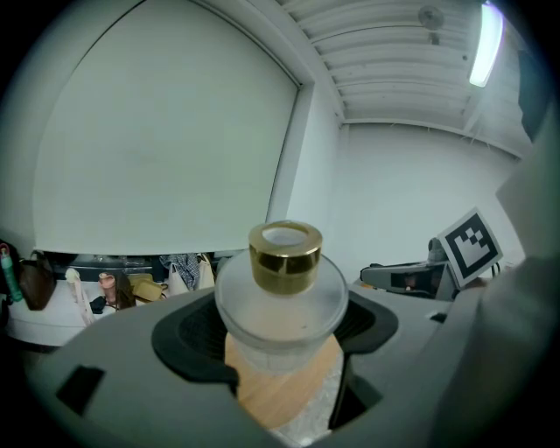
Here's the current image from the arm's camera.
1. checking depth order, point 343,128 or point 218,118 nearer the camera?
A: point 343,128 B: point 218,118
B
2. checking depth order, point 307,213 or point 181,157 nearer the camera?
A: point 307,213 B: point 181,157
B
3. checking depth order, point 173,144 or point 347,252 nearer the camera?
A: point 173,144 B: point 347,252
A
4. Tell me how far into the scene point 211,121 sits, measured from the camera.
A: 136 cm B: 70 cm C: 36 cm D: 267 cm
B
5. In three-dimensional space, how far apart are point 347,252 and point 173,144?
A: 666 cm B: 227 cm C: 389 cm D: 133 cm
B
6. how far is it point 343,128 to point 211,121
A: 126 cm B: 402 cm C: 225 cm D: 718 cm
C
